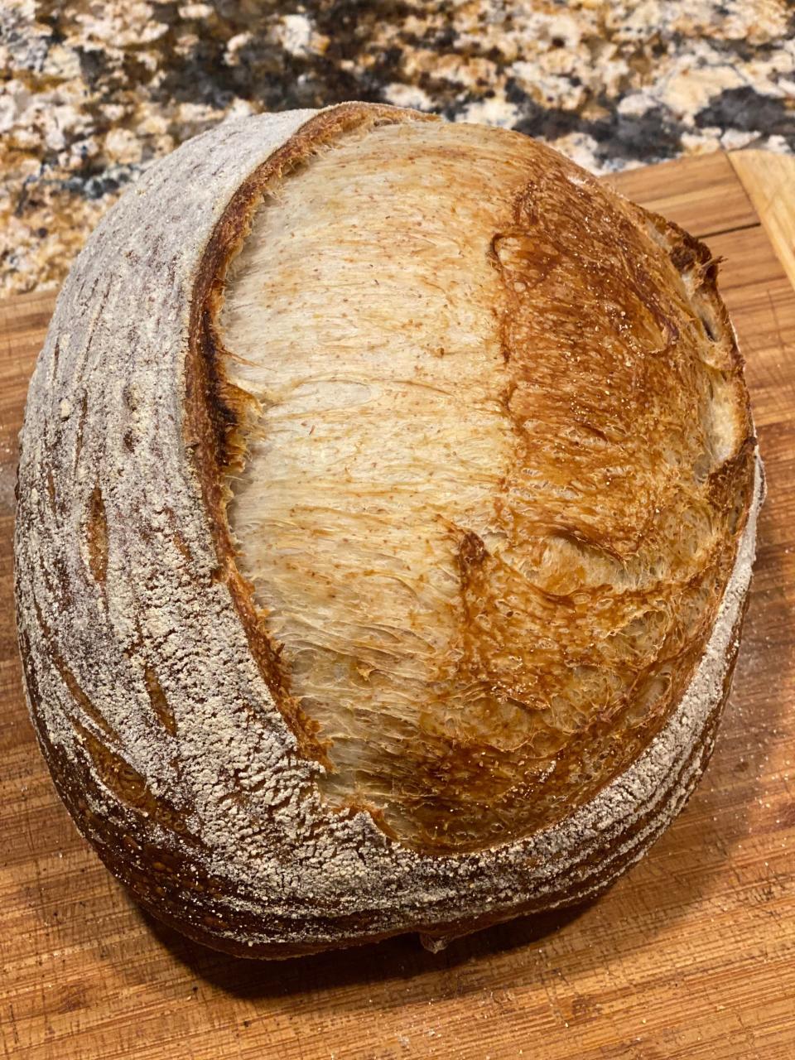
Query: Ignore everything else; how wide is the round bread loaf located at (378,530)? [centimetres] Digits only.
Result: 19.8
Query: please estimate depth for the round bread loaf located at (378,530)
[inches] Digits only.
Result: 15.7
